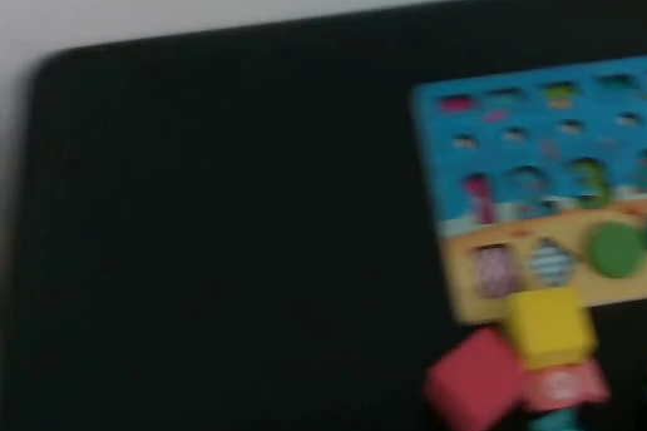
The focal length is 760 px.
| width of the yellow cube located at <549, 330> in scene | 0.044 metres |
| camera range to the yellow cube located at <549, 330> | 0.411 metres |
